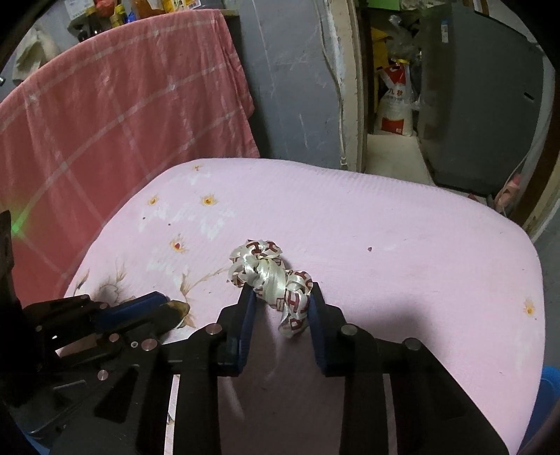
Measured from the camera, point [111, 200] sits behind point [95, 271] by 3 in.
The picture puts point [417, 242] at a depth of 5 in.
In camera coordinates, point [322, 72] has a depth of 15 in.
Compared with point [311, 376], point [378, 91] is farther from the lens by 36 in.
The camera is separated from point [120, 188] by 10 in.
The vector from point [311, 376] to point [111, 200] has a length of 12 in.
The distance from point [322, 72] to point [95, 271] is 21 in.
